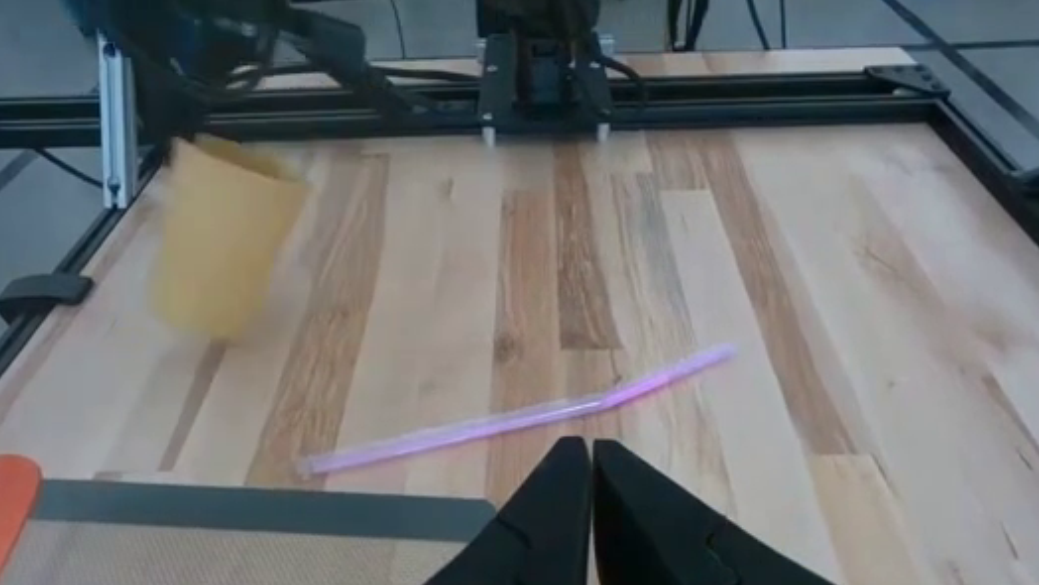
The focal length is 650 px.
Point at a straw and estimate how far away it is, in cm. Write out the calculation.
Pixel: (528, 415)
Endpoints: (313, 473), (732, 358)
Size in the image = √((732 − 313)² + (473 − 358)²) = 434 px
Real size ≈ 25.4 cm
Distance = focal length × real size ÷ size in the image = 650 × 25.4 ÷ 434 = 38.0 cm
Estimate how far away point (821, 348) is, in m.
0.404
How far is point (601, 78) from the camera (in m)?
0.598
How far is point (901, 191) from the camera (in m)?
0.524
